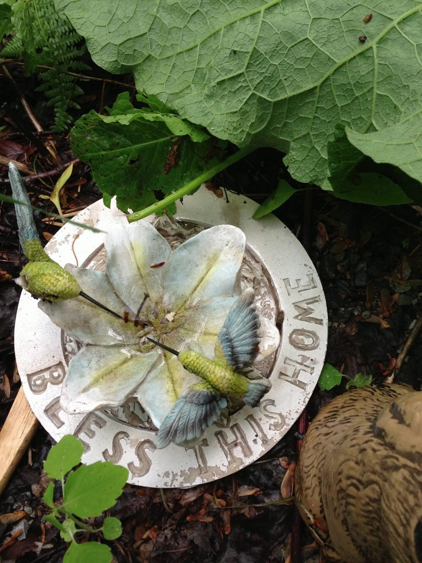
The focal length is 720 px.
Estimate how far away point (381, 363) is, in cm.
67.9
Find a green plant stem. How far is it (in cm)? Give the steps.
Position in the image: (188, 186)
Edge pixels: (129, 221), (251, 148)
Span in pixels = sqrt((251 - 129)^2 + (221 - 148)^2) = 142 px
Actual span ≈ 12.3 cm
Distance from the camera = focal length * actual span / span in pixels = 720 * 12.3 / 142 = 62.4 cm
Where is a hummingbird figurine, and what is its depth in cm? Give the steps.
Position in the image: (216, 376)
Edge pixels: (165, 447), (252, 290)
Span in pixels = sqrt((252 - 165)^2 + (447 - 290)^2) = 179 px
Actual span ≈ 13.1 cm
Distance from the camera = focal length * actual span / span in pixels = 720 * 13.1 / 179 = 52.7 cm
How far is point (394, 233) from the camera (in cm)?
69.4
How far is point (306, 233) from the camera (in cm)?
68.5
